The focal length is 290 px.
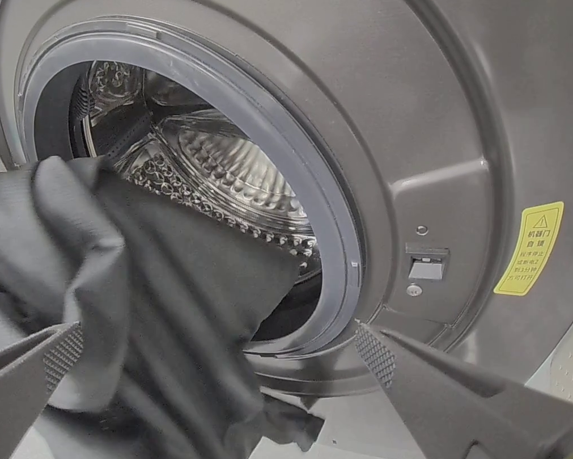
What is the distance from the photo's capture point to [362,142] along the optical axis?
12.3 centimetres

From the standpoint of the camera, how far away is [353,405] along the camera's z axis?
29.4 cm

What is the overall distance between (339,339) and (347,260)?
9.0 centimetres

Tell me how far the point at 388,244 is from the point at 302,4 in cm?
11.8

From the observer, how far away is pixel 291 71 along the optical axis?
0.361 feet

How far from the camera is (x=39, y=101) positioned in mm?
161

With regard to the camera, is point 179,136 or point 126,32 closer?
point 126,32

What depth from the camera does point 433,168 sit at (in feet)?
0.39

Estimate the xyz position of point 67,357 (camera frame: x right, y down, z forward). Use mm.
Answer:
(-70, 47, 79)

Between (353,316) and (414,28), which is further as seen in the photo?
(353,316)

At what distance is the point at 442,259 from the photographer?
0.482 feet

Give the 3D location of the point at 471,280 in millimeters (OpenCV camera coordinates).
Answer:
(96, 28, 147)

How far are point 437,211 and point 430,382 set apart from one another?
0.08 metres

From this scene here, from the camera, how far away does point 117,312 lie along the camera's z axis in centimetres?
11.2

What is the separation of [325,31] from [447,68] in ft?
0.15

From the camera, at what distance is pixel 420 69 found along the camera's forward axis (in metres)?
0.09

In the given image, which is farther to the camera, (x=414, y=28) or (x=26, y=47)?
(x=26, y=47)

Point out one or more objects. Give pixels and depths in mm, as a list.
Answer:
- hanging cloth (144, 333): 142 mm
